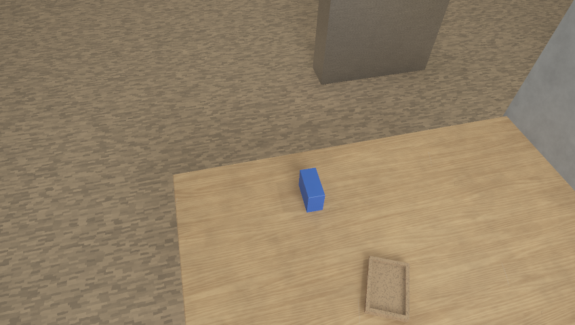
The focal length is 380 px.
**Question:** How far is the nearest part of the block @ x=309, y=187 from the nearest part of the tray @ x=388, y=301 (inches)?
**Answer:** 6.2 in

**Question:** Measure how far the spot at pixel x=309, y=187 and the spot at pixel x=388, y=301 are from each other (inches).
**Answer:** 11.7 in

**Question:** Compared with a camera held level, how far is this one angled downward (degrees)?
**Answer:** 50°

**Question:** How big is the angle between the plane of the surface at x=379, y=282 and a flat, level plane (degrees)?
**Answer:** 0°

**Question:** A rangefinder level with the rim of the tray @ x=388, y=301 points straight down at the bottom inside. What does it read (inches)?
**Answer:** 0.3 in

